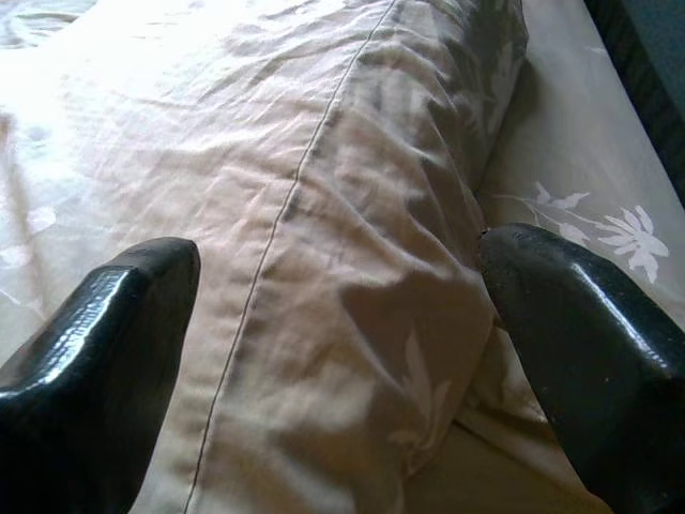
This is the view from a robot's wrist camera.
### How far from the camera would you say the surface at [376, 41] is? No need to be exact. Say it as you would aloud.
Twenty-five centimetres

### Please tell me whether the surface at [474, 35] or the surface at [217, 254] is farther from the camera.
The surface at [474, 35]

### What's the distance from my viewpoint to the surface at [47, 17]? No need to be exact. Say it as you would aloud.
Fifty-nine centimetres

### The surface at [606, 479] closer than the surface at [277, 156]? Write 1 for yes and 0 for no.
1

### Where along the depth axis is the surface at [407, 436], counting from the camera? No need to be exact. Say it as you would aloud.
Seventeen centimetres

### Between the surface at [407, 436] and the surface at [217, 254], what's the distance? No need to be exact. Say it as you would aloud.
Ten centimetres

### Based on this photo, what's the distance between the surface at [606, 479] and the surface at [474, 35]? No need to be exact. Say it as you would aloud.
Thirty-one centimetres

